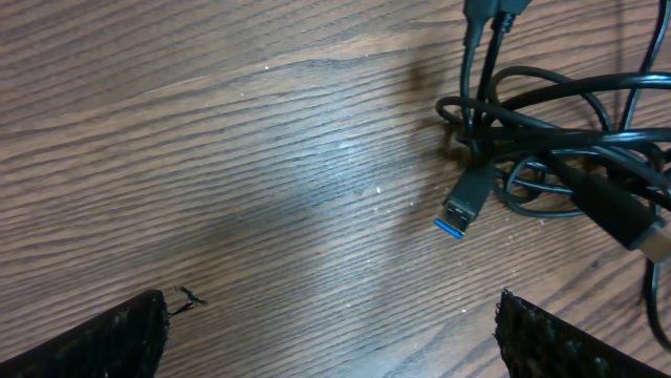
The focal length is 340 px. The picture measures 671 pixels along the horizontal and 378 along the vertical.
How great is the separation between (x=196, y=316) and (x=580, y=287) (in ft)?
0.695

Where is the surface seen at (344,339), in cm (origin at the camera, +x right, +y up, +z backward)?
(0.4, -7.7, -17.4)

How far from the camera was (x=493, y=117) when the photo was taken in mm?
149

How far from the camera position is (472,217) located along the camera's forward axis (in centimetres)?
13.6

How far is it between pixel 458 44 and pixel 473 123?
0.070 metres

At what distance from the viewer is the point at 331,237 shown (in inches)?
7.00

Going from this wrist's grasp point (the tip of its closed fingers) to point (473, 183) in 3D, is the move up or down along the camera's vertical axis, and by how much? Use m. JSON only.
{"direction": "up", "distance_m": 0.036}

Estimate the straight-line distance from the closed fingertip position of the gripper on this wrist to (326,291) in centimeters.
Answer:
8.2

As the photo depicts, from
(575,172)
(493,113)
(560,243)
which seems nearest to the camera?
(575,172)

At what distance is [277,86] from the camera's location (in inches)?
7.12

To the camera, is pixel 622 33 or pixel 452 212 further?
pixel 622 33

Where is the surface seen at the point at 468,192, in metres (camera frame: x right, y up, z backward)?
(0.055, -0.001, -0.141)

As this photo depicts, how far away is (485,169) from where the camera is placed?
0.150m

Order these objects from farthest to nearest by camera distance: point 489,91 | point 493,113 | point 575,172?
point 489,91 → point 493,113 → point 575,172

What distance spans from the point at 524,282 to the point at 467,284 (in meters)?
0.035

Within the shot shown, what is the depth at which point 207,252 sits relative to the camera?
169 millimetres

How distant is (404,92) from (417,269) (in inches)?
3.83

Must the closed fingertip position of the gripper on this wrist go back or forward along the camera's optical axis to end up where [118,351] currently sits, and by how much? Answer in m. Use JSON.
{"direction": "back", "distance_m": 0.020}

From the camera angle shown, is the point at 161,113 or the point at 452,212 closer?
the point at 452,212

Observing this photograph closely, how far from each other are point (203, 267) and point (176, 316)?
2.6 centimetres

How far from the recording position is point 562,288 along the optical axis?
194mm

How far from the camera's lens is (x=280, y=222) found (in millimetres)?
175

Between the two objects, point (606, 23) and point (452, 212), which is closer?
point (452, 212)

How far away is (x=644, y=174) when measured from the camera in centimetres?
13.3

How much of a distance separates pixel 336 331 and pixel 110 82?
0.556 ft

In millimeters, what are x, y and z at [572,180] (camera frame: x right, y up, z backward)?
(79, 3, -112)

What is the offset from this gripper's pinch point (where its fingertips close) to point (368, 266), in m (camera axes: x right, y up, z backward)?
(0.018, -0.006, -0.084)
